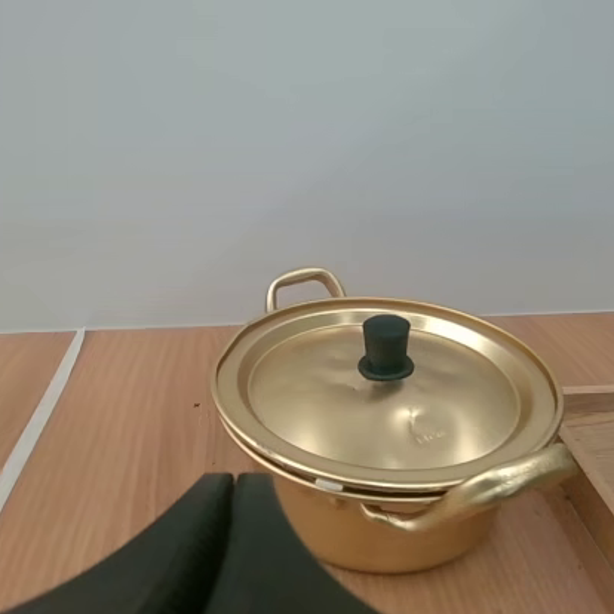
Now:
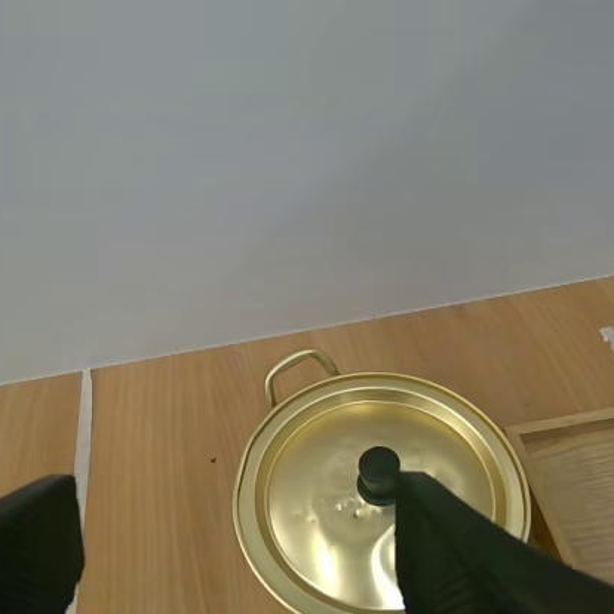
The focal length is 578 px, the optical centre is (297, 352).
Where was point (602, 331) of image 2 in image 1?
out of view
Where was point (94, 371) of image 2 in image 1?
[88, 332]
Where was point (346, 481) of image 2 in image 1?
[347, 363]
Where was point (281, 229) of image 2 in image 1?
[304, 188]
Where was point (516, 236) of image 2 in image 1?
[538, 241]
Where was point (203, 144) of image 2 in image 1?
[244, 78]
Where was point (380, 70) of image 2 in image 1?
[414, 28]
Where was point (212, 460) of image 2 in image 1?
[195, 405]
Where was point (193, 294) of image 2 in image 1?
[207, 252]
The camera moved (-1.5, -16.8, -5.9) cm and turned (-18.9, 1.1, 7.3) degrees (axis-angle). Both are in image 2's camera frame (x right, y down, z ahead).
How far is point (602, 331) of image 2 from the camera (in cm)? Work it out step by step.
Match in image 1: out of view, so can't triangulate
Estimated depth ≈ 49.0 cm
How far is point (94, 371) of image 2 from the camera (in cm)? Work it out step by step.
Match in image 1: (88, 332)
Lens distortion: small
Without the rotation = (88, 332) rotated by (18.9, -1.1, -7.3) degrees = (48, 162)
Parallax in y = 162 - 371 = -209 px
Pixels from centre = 162 - 352 = -190 px
Depth = (focal length × move down - pixels from centre × move ahead) / parallax = (578 × (-16.8) - (-190) × (-5.9)) / (-209) = (-9710.4 - 1121) / (-209) = -10831.4 / (-209) = 51.8 cm
